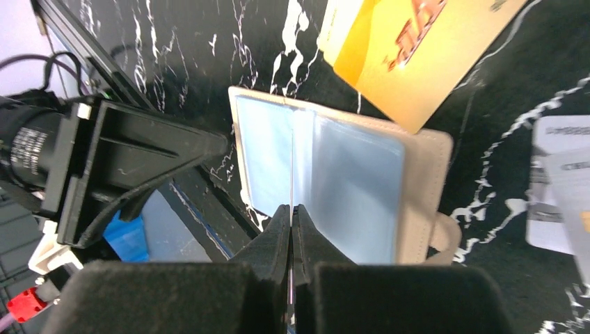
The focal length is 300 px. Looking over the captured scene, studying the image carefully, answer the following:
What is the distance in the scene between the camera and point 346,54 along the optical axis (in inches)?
5.78

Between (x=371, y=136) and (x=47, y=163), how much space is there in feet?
0.701

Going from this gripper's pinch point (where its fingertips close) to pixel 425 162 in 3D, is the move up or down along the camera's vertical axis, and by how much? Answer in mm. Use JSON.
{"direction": "up", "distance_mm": 23}

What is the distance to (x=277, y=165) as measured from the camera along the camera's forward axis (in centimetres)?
21.6

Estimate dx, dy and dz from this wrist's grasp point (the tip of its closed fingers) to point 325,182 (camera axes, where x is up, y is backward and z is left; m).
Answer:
(0.011, -0.041, -0.021)

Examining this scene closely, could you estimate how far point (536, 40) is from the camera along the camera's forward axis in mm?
101

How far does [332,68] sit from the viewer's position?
161 mm

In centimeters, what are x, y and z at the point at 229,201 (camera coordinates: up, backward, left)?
(-3.3, -31.8, 6.9)

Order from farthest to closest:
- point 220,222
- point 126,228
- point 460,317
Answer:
1. point 126,228
2. point 220,222
3. point 460,317

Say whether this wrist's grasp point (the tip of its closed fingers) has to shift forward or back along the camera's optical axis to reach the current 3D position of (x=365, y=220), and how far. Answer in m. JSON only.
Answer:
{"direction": "forward", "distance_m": 0.030}

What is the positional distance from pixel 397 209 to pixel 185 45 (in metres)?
0.216

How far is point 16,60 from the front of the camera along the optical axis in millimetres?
571

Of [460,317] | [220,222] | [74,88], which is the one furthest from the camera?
[74,88]

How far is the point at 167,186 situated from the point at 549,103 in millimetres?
418

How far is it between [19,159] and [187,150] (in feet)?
0.367

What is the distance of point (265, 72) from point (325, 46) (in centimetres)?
5.5

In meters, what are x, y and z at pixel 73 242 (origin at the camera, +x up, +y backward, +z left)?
(-0.048, -0.199, 0.149)

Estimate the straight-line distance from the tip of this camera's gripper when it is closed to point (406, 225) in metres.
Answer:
0.063

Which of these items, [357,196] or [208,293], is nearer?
[208,293]

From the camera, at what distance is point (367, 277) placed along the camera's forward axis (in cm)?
3.2

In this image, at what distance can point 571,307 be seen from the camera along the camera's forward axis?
0.409ft

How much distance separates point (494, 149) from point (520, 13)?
0.050 m

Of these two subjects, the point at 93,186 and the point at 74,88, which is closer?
the point at 93,186

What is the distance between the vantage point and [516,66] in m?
0.107

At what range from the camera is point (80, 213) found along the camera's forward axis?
197 millimetres

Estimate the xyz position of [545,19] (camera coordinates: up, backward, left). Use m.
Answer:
(0.049, -0.097, -0.082)

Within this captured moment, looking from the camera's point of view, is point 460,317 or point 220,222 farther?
point 220,222
